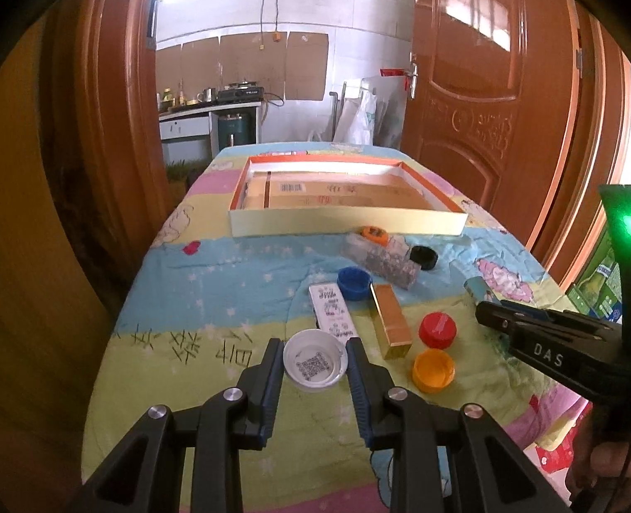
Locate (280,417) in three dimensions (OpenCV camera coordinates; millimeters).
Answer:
(-21, 93, 127)

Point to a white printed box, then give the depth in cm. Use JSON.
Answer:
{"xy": [333, 309], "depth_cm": 18.7}

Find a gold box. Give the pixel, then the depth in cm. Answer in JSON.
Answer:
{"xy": [391, 321], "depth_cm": 17.1}

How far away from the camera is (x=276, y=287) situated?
0.215 m

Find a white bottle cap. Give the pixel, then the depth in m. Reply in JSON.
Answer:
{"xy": [315, 360], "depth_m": 0.109}

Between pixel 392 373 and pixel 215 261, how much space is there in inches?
7.36

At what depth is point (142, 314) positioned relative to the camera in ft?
0.575

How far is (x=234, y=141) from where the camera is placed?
166.0cm

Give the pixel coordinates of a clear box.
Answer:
[387, 261]

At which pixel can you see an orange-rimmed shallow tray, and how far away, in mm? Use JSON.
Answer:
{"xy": [348, 223], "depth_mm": 284}

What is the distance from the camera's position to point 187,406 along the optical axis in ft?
0.404

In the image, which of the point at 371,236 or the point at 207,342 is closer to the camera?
the point at 207,342

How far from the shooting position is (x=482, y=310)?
16.5cm

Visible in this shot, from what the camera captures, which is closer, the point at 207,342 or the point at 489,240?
the point at 207,342

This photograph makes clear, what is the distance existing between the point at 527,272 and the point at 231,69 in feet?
7.585

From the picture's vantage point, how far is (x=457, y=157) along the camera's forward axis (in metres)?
0.770

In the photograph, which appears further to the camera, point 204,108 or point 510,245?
point 204,108

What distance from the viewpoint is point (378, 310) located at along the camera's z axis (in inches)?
7.13

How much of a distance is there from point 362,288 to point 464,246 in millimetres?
168

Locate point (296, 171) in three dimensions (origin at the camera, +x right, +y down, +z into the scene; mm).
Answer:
(-35, -161, 460)

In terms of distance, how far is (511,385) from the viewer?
136 millimetres

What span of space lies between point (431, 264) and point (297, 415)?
0.631 feet
